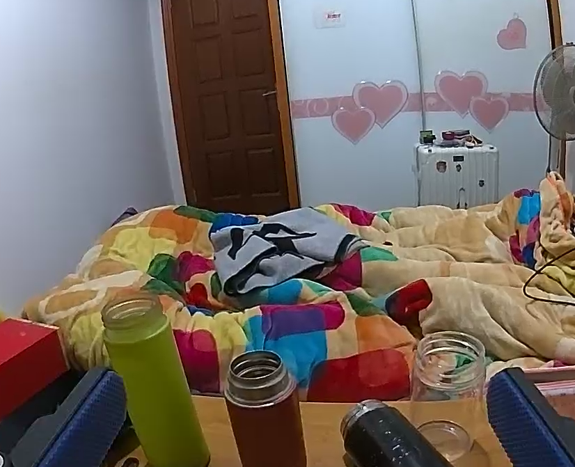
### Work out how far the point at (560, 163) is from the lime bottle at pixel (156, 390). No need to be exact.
About 7 feet

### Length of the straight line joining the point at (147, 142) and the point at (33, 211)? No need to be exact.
About 4 feet

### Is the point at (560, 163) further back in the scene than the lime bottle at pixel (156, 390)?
Yep

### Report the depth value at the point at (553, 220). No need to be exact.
About 3 feet

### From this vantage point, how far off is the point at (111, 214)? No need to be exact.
About 8 feet

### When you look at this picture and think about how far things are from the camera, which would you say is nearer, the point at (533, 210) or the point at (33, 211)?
The point at (533, 210)

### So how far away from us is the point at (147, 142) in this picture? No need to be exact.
About 9 feet

